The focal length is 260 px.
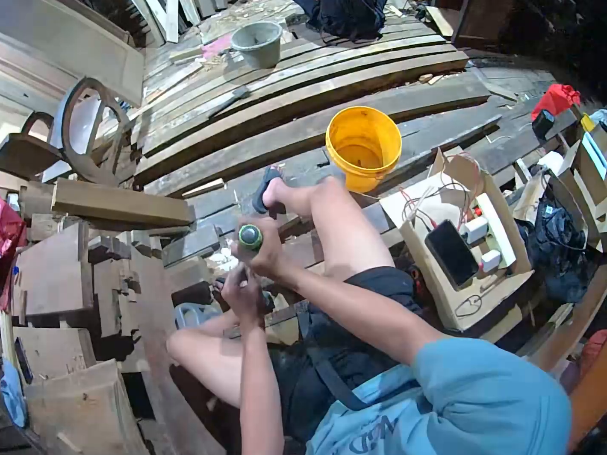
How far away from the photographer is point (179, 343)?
53.6 centimetres

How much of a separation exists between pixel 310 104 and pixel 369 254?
1.017 m

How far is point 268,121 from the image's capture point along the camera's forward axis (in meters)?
1.244

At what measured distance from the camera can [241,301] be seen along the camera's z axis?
46.0cm

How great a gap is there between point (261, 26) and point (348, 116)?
813 millimetres

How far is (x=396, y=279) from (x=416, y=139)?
1.003 meters

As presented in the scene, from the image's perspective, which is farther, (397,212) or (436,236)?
(397,212)

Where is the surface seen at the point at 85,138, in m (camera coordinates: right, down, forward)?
(-1.104, -0.483, 0.953)

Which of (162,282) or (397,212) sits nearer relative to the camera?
(397,212)

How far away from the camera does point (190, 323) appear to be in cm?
79.8

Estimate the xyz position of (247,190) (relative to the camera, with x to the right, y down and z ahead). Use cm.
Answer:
(-25.9, -17.5, 120.1)

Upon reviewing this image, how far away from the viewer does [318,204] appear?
24.66 inches

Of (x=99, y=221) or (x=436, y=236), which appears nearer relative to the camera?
(x=436, y=236)

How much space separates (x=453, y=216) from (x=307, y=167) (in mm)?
807

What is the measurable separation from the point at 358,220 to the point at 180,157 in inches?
42.66

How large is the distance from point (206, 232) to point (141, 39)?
2091 mm

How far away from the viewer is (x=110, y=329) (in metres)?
0.512

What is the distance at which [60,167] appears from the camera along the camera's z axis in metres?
0.834

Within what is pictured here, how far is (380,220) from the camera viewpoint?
0.626 metres

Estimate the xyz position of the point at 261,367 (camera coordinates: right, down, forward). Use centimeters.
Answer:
(-6.8, 25.3, 42.3)

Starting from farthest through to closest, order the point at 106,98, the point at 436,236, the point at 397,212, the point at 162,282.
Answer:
1. the point at 106,98
2. the point at 162,282
3. the point at 397,212
4. the point at 436,236

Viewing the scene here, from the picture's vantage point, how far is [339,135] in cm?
97.4

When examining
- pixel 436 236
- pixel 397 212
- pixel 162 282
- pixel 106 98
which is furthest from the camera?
pixel 106 98
